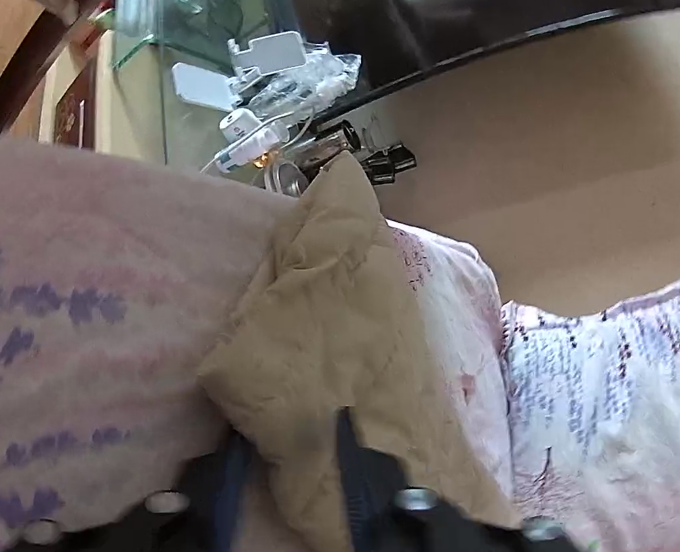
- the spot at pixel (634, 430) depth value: 42.0 cm
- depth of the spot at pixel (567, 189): 57.4 cm
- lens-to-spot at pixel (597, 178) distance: 54.1 cm
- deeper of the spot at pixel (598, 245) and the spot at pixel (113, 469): The spot at pixel (598, 245)
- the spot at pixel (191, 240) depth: 12.5 cm
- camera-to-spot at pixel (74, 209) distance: 9.3 cm
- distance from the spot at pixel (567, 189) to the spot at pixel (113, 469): 66.6 cm
